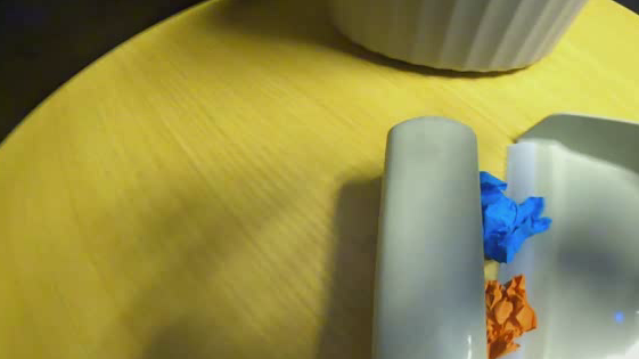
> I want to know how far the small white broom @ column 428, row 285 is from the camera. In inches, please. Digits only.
3.8
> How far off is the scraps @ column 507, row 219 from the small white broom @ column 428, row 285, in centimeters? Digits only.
7.1
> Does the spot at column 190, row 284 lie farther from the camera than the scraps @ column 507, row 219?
yes
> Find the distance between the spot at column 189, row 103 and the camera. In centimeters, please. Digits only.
25.9
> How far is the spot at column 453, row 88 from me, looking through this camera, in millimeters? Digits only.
226
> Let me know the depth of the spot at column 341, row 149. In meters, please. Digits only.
0.206
